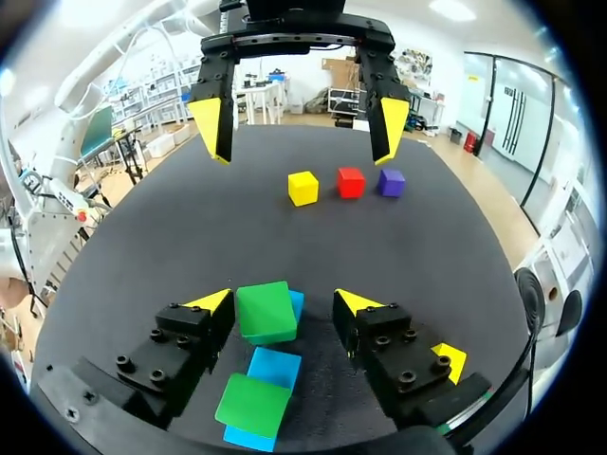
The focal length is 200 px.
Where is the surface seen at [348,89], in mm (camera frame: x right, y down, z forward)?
(1068, -2412, 3003)

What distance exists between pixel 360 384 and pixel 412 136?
3823 millimetres

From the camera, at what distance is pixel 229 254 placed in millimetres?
201

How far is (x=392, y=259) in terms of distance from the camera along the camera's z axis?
191mm

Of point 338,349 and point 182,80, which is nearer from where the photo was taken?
point 338,349

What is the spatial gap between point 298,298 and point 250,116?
9.640 feet

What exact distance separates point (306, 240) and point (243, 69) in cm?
444.1

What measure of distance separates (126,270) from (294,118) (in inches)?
144.15

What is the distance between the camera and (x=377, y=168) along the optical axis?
33.2 centimetres

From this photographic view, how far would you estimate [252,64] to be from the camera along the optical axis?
10.250 feet

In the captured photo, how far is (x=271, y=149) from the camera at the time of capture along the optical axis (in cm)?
38.8

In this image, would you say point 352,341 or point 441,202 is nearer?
point 352,341

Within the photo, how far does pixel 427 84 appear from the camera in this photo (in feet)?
9.179

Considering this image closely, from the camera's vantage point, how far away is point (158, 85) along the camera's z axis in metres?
3.254

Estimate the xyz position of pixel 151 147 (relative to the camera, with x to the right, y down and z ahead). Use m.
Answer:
(-2.010, -1.061, 2.250)

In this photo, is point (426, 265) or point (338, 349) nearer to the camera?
point (338, 349)

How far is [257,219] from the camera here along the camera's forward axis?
0.239 m

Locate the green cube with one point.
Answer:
(266, 311)
